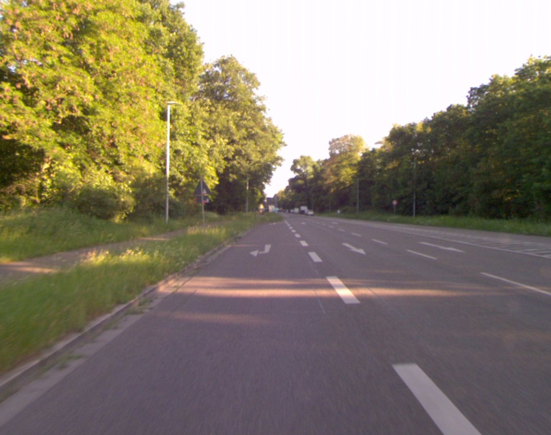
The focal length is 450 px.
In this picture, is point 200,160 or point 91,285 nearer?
point 91,285

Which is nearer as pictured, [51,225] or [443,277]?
[443,277]

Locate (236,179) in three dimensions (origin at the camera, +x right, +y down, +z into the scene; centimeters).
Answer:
(-487, -488, 5724)

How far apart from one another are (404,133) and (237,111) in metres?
33.0

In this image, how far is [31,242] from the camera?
46.6 feet

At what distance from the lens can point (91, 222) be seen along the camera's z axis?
1930 cm

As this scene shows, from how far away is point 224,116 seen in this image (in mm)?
46661

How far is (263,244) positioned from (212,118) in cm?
2826

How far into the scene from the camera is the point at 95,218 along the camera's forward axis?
1974 cm

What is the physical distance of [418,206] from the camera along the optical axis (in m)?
70.3

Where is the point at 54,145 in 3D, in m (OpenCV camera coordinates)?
(-10.25, -3.35, 21.06)

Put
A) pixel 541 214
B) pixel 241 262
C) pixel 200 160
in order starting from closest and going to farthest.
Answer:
pixel 241 262 → pixel 200 160 → pixel 541 214

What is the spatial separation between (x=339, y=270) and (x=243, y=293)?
12.6ft

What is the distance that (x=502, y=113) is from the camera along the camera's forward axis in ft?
161

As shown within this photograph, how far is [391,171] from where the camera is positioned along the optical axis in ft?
253

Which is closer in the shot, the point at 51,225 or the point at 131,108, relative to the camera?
the point at 51,225

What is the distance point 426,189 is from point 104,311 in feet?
208

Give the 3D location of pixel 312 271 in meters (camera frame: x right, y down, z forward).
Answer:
(1.00, 1.46, 12.25)

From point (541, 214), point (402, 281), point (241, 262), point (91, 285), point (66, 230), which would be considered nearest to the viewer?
point (91, 285)

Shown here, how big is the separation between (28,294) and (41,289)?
0.23 metres

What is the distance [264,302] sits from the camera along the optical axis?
8290mm

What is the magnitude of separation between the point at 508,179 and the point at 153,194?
107 ft

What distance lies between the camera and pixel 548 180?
37.3 metres
